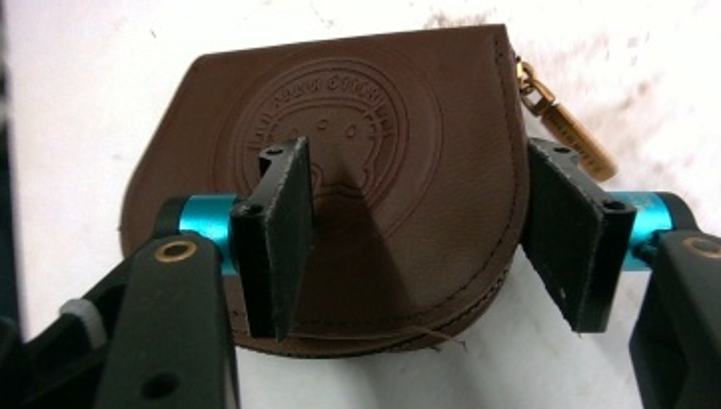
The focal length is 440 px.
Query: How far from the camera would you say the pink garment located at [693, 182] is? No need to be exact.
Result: Pink garment not found.
Query: Point to a brown leather coin pouch, then give the depth in m.
Result: [356, 144], 0.10 m
